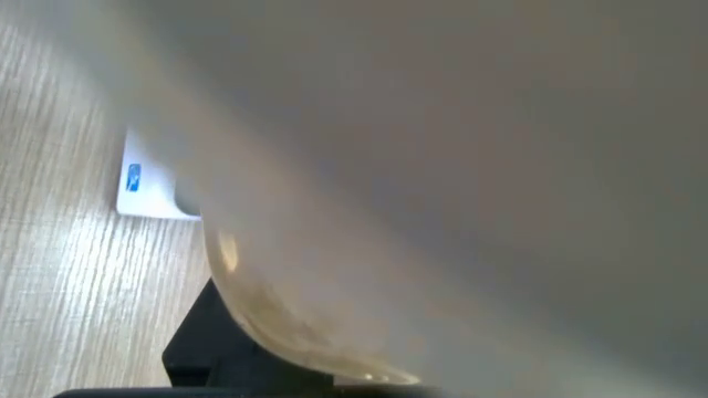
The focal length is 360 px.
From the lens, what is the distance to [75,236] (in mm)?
222

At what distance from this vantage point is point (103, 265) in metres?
0.23

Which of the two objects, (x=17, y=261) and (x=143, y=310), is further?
(x=143, y=310)

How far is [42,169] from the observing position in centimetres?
20.8

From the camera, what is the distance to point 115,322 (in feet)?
0.79

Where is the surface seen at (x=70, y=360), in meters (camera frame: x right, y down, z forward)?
(-0.176, 0.101, 0.223)

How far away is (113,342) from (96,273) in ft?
0.16

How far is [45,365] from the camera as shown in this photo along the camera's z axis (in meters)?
0.21

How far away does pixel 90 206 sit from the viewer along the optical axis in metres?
0.23

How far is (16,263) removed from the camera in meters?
0.20

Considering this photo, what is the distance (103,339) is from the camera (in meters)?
0.24

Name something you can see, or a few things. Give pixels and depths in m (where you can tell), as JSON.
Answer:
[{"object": "scanner", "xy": [145, 190]}, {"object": "counter", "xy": [55, 254], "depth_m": 0.215}, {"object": "bottle", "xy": [444, 166]}]

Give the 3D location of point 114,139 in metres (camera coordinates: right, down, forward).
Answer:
(-0.156, -0.039, 0.234)

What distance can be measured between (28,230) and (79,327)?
68 millimetres

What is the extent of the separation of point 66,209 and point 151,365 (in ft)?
0.41
